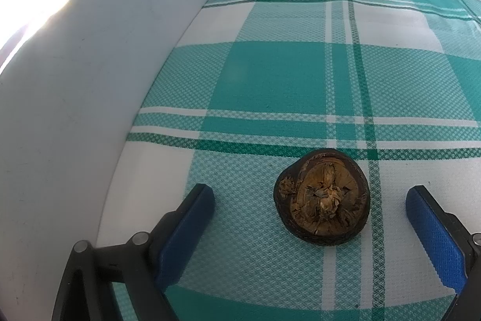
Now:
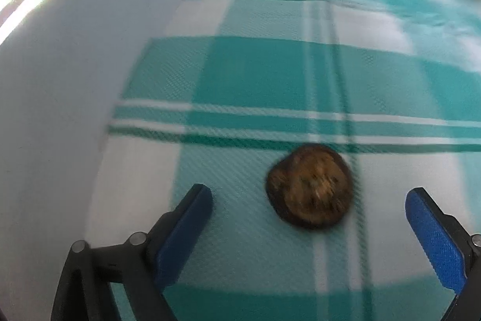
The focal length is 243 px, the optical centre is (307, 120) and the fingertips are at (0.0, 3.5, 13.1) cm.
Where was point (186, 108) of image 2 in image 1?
[201, 114]
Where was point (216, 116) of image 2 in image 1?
[230, 122]
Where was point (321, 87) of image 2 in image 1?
[341, 89]
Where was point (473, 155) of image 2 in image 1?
out of view
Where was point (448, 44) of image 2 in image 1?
[476, 40]
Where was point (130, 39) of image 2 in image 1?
[149, 48]
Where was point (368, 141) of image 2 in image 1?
[390, 146]
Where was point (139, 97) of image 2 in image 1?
[157, 104]
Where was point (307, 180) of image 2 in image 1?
[314, 188]
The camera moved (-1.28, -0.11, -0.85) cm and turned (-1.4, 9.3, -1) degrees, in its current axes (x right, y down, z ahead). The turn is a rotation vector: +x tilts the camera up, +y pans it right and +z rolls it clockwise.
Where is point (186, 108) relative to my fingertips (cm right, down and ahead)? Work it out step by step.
Same point in image 1: (201, 114)
Lens distortion: too large to triangulate
Estimated depth ≈ 13.8 cm
Right of the camera ≈ -7.6 cm
Down from the camera ≈ -0.7 cm
From the fingertips = (right, down, depth) - fingertips = (-7.6, -0.7, 13.8) - (0.0, 3.5, 13.1) = (-7.6, -4.2, 0.7) cm
If I closed now, would that point be between the fingertips? no
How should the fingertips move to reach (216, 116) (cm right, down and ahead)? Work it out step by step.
Same point in image 1: (230, 122)
Lens distortion: small
Corrected for the turn = (230, 122) rotated by (1.4, -9.3, 1) degrees = (184, 114)
Disparity in x = 184 - 216 = -32 px
Pixels from centre = 184 - 307 = -123 px
Depth = (focal length * move right - pixels from centre * move ahead) / disparity = (243 * (-1.28) - (-123) * (-0.85)) / (-32) = (-311.04 - 104.55) / (-32) = -415.59 / (-32) = 13.0 cm
Right of the camera ≈ -5.1 cm
Down from the camera ≈ -0.2 cm
From the fingertips = (right, down, depth) - fingertips = (-5.1, -0.2, 13.0) - (0.0, 3.5, 13.1) = (-5.1, -3.7, -0.1) cm
If I closed now, would that point be between the fingertips? no
